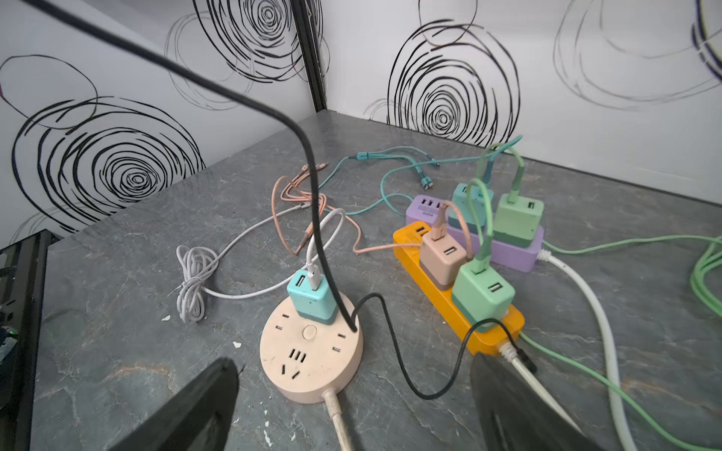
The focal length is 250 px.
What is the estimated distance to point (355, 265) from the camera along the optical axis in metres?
0.338

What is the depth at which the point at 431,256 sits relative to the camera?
24.5 cm

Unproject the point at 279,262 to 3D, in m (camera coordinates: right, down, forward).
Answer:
(-0.106, 0.053, 0.364)

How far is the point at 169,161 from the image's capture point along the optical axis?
0.628 metres

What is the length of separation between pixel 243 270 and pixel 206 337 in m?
0.093

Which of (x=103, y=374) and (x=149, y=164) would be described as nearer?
(x=103, y=374)

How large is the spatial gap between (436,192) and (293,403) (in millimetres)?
340

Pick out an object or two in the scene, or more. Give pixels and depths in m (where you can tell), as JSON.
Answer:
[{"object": "white cable", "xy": [196, 274]}, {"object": "round socket", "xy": [297, 375], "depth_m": 0.222}]

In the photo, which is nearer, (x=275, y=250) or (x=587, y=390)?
(x=587, y=390)

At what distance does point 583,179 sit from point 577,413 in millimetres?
331

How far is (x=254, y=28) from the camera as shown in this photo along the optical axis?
64.9 centimetres

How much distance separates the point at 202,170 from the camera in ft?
2.034

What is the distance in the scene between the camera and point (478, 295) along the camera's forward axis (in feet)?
0.672

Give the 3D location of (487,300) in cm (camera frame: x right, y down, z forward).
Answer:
(10.5, 5.6, 19.6)

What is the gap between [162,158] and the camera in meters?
0.617

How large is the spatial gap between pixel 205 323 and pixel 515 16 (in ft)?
2.054

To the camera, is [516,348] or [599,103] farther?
[599,103]

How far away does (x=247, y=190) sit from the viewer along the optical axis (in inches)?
20.44
